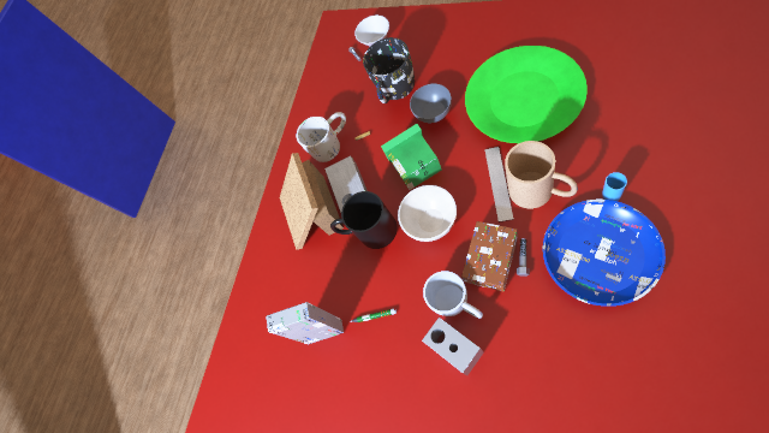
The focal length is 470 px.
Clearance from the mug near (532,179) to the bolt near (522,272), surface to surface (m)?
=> 0.064
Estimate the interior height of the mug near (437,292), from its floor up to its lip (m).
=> 0.059
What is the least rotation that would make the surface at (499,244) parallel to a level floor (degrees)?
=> 0
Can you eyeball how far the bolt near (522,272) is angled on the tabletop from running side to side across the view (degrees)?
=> 83
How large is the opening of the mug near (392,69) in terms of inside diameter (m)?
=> 0.094
